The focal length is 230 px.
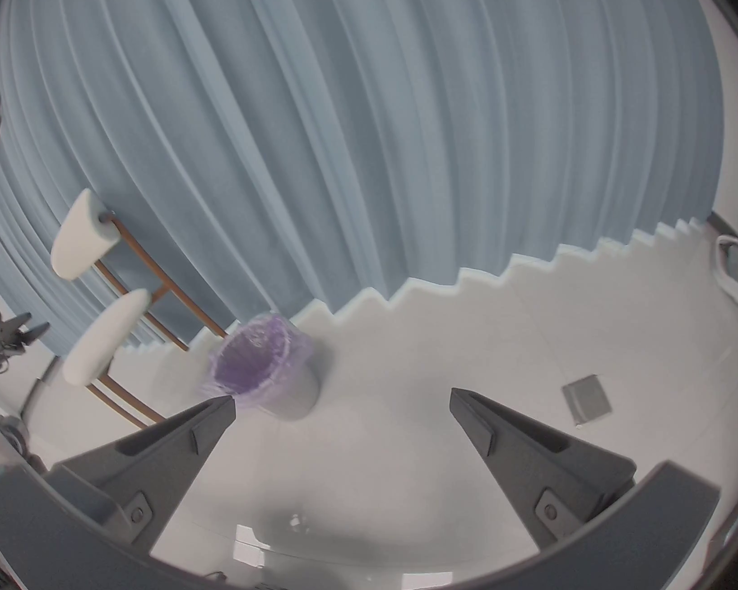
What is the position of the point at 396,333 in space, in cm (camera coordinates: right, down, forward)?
(8.7, 11.8, 72.2)

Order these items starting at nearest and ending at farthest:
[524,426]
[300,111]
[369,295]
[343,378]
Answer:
1. [524,426]
2. [300,111]
3. [343,378]
4. [369,295]

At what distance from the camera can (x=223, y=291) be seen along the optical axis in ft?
2.439

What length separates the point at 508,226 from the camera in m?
0.608

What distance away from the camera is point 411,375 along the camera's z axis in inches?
24.17

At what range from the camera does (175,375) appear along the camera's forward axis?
842 mm

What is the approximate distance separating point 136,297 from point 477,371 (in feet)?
3.343

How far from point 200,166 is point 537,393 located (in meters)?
1.016

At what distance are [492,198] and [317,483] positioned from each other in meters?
0.849

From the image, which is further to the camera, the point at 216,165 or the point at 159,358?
the point at 159,358

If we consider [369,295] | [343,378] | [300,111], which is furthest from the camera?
[369,295]

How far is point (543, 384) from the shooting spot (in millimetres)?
481

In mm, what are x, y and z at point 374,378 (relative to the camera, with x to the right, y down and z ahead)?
(19, 233, 641)

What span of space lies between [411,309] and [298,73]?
72.8cm

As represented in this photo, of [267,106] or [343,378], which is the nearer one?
[267,106]

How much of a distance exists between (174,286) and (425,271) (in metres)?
0.861

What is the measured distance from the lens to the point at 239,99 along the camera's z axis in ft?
1.185

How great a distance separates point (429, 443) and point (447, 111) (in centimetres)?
74.2

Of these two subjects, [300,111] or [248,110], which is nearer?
[248,110]

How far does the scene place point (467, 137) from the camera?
463 mm

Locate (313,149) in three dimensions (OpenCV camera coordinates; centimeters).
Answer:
(-14.0, -37.9, 53.3)

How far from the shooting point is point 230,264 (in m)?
0.736

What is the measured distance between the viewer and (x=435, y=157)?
0.490 metres
